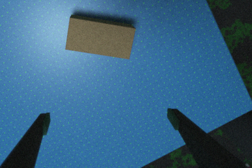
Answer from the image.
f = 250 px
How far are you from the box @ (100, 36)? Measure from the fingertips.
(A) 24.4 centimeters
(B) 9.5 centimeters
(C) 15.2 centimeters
(A)
